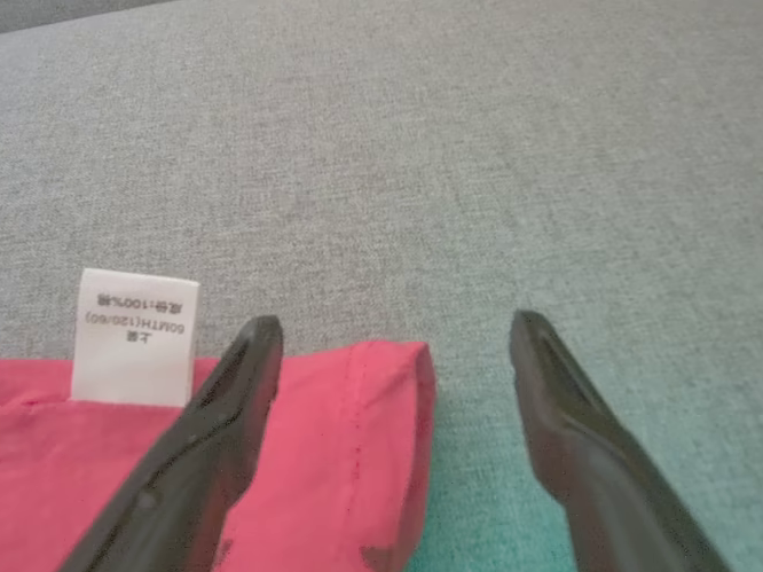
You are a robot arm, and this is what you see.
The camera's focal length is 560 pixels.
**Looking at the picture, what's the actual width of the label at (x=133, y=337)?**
about 26 millimetres

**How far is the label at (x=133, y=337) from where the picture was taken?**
about 126 millimetres

